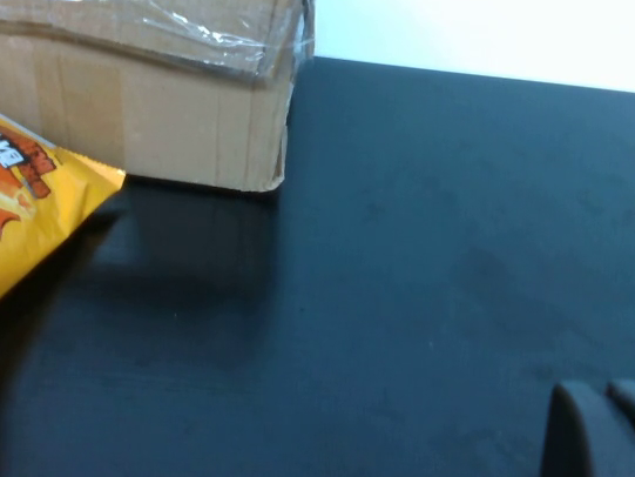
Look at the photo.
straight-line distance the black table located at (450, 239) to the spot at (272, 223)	97 mm
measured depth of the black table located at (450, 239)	386 mm
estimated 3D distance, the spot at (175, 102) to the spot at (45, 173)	72 mm
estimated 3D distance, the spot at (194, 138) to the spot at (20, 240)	108 mm
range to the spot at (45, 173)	315 mm
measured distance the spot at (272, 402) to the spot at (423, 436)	62 mm
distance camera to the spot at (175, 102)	351 mm
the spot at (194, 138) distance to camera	365 mm
